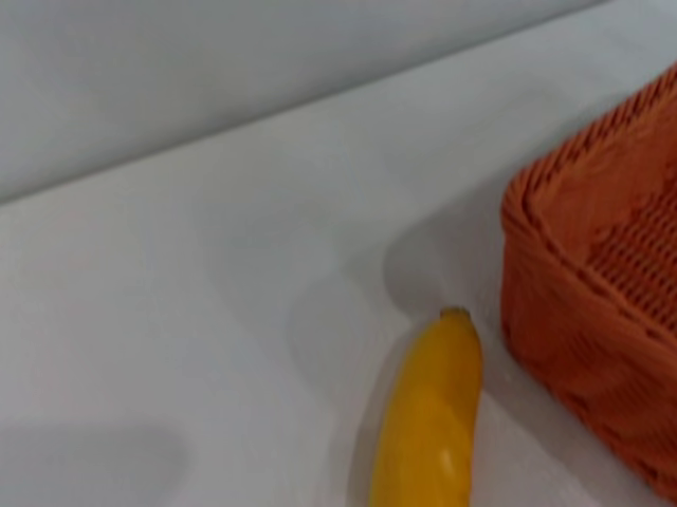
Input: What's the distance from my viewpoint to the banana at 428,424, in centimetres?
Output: Its depth is about 25.7 centimetres.
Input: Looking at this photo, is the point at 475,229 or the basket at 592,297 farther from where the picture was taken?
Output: The point at 475,229, it's more distant.
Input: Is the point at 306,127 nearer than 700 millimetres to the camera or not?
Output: Yes.
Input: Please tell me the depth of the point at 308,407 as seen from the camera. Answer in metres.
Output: Depth: 0.291 metres.
